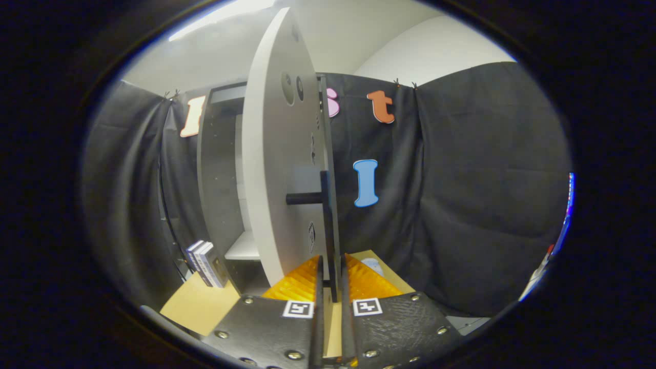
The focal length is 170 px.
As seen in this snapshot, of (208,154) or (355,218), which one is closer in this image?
(208,154)

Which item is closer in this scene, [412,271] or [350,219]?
[350,219]

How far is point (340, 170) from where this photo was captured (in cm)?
93.0

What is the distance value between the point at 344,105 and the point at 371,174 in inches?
19.79

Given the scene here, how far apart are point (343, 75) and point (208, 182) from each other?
103.9 cm

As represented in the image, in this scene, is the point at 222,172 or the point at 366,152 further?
the point at 366,152

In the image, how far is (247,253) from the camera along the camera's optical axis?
44.8cm

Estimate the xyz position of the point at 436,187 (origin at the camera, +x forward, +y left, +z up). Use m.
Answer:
(0.937, -0.673, 0.025)

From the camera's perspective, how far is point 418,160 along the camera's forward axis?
1006mm

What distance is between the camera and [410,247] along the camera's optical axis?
1.140 metres

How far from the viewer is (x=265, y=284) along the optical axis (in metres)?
0.531

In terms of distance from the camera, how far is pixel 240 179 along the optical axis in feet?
2.166

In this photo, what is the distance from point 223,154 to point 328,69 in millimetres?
2458

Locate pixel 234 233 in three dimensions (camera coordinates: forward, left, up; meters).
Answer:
(0.559, 0.378, -0.189)

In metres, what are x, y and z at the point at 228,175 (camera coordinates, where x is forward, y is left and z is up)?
(0.573, 0.407, 0.071)

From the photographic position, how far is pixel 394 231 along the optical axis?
3.501 ft

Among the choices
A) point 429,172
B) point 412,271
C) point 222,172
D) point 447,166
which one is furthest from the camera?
point 412,271

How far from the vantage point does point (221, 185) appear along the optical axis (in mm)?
496

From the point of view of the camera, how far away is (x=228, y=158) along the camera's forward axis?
22.39 inches

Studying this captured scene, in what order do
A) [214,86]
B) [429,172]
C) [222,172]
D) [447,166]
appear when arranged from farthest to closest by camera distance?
[429,172]
[447,166]
[222,172]
[214,86]

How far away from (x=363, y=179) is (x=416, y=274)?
102.0 centimetres

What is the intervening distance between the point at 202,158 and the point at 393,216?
1.071 meters

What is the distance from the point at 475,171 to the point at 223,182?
1182 millimetres
